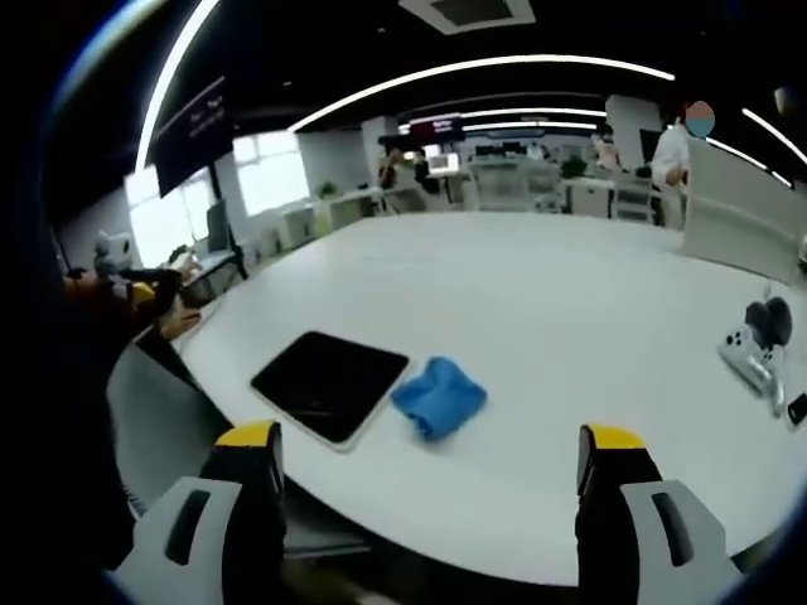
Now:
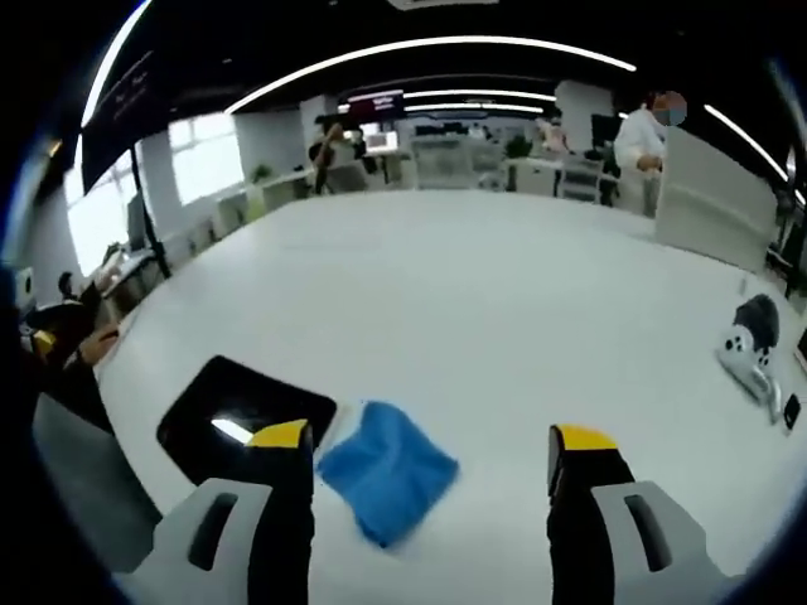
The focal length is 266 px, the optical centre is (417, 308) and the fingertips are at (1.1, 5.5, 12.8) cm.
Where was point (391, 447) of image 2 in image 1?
[442, 383]
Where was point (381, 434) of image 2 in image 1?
[436, 375]
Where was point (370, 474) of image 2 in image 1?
[425, 398]
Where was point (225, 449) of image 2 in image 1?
[317, 390]
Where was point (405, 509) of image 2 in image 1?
[447, 415]
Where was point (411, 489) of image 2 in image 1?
[453, 405]
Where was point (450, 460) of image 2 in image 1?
[482, 390]
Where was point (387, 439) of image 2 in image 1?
[440, 378]
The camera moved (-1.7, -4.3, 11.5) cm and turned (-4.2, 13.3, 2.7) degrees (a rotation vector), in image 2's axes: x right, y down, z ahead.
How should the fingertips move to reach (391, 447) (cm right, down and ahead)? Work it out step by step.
Match in image 1: (442, 383)
Lens distortion: too large to triangulate
Depth ≈ 18.3 cm
Right of the camera ≈ -2.0 cm
Down from the camera ≈ 10.6 cm
Offset = (right, down, depth) − fingertips = (-2.0, 10.6, 18.3) − (1.1, 5.5, 12.8) = (-3.1, 5.1, 5.5) cm
If I closed now, would that point be between the fingertips? no
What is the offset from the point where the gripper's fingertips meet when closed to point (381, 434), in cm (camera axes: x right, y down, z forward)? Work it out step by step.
Match in image 1: (436, 375)
Lens distortion: too large to triangulate
Depth ≈ 19.5 cm
Right of the camera ≈ -2.9 cm
Down from the camera ≈ 10.1 cm
Offset = (right, down, depth) − fingertips = (-2.9, 10.1, 19.5) − (1.1, 5.5, 12.8) = (-4.0, 4.6, 6.7) cm
If I closed now, would that point be between the fingertips? no
